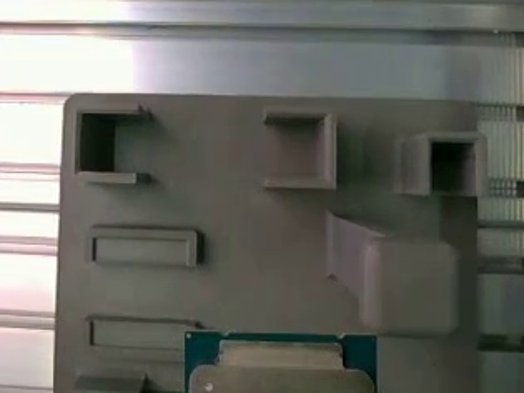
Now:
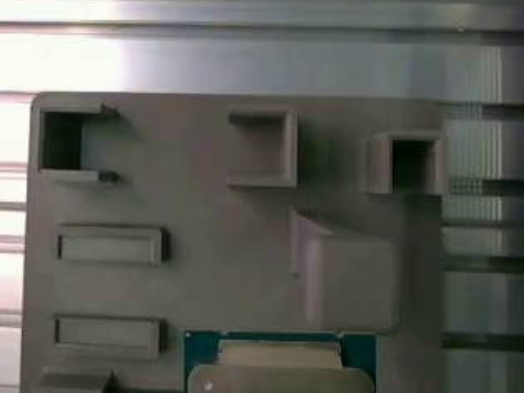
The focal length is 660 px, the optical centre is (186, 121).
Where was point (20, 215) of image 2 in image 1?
[52, 217]
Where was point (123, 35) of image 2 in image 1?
[155, 37]
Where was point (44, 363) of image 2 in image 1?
[78, 366]
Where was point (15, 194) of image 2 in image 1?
[47, 195]
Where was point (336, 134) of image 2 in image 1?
[371, 135]
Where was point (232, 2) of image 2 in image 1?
[264, 3]
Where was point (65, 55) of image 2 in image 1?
[97, 57]
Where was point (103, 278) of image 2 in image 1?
[137, 281]
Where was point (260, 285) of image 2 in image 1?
[295, 287]
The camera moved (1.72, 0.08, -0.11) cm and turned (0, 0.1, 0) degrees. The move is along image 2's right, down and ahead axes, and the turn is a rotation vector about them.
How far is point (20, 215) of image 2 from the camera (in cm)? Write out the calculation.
Same point in image 1: (52, 217)
Lens distortion: small
With the camera's turn undone = (52, 217) rotated by (0, -0.1, 0) degrees = (51, 217)
Parallax in x = 51 − 20 = 31 px
Pixels from centre = 51 − 186 = -135 px
Depth = (focal length × move right − pixels from centre × move ahead) ÷ parallax = (660 × 1.72 − (-135) × (-0.11)) ÷ 31 = (1135.2 − 14.85) ÷ 31 = 1120.35 ÷ 31 = 36.1 cm
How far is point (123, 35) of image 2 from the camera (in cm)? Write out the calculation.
Same point in image 1: (155, 37)
Lens distortion: small
With the camera's turn undone = (155, 37) rotated by (0, -0.1, 0) degrees = (154, 37)
Parallax in x = 154 − 123 = 31 px
Pixels from centre = 154 − 186 = -32 px
Depth = (focal length × move right − pixels from centre × move ahead) ÷ parallax = (660 × 1.72 − (-32) × (-0.11)) ÷ 31 = (1135.2 − 3.52) ÷ 31 = 1131.68 ÷ 31 = 36.5 cm
